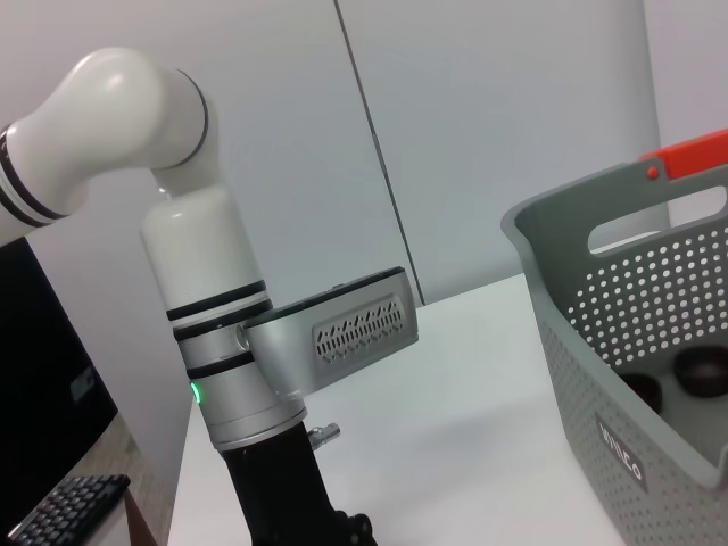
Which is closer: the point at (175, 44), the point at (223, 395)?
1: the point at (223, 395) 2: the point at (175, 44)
1: the point at (223, 395)
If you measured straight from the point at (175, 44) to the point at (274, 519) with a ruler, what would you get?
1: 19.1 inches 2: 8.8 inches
1: 19.1 inches
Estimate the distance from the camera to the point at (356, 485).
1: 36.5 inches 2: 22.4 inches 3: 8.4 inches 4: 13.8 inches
2: 22.4 inches
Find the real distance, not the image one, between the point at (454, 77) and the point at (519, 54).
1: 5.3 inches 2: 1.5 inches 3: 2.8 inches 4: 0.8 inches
3: 2.8 inches
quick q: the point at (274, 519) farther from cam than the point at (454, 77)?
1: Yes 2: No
2: No
